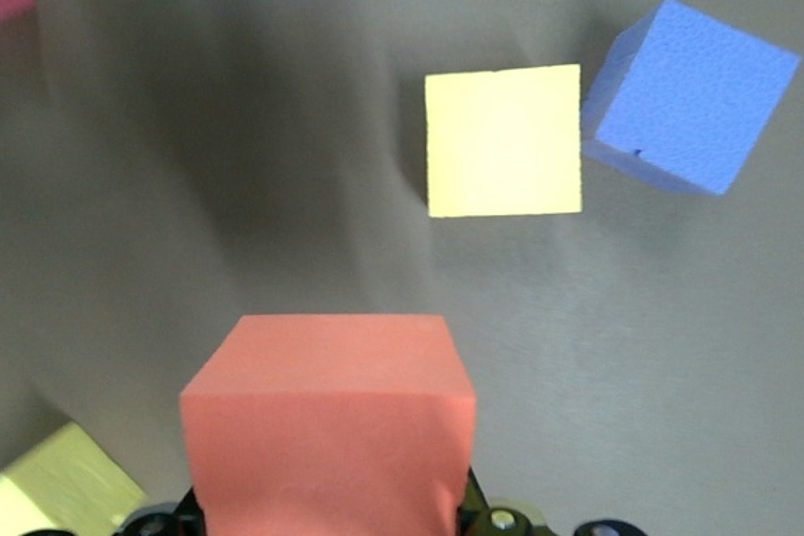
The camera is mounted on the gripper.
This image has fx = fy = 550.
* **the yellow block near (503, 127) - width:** 6.1 cm
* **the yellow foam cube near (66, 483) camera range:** 29.6 cm
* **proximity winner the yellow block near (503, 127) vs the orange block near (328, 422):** the orange block
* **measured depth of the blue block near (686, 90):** 21.8 cm
